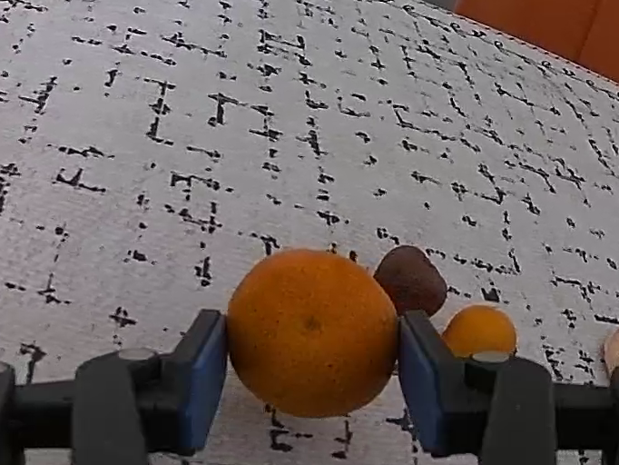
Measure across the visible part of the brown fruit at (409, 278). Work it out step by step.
Actual size ≈ 2.5 cm
Endpoints: (390, 250), (433, 314)
Size in the image = sqrt((433 - 390)^2 + (314 - 250)^2) = 77 px
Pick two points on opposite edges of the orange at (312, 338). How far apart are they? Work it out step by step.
Actual size ≈ 3.7 cm
Endpoints: (312, 250), (312, 417)
Size in the image = 417 - 250 = 167 px
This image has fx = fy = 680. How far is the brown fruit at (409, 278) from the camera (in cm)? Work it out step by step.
Depth = focal length * actual size / size in the image = 680 * 2.5 / 77 = 22.1 cm
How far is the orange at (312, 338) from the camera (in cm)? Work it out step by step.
Depth = focal length * actual size / size in the image = 680 * 3.7 / 167 = 15.1 cm
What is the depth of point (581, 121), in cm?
42.5
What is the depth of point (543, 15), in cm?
74.5
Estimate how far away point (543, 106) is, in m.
0.418
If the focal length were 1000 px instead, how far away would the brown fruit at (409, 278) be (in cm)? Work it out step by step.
Depth = focal length * actual size / size in the image = 1000 * 2.5 / 77 = 32.5 cm
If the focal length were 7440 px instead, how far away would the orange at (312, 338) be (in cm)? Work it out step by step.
Depth = focal length * actual size / size in the image = 7440 * 3.7 / 167 = 164.8 cm
